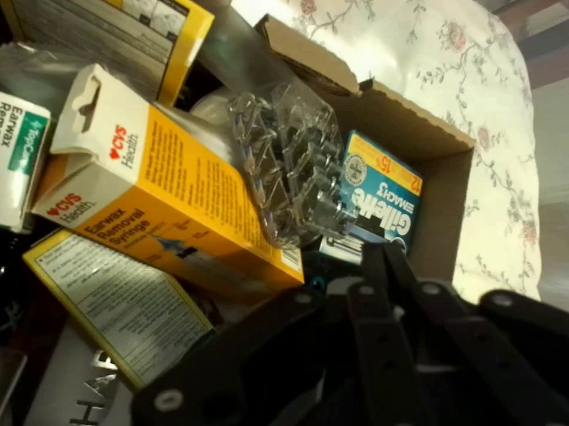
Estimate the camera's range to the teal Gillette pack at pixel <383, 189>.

Around 290 millimeters

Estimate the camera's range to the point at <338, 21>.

Around 363 millimeters

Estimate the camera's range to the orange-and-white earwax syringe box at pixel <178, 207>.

Around 174 millimeters

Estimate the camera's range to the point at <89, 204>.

Around 164 millimeters

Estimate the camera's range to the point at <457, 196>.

Around 295 millimeters

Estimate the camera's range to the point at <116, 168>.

Around 154 millimeters

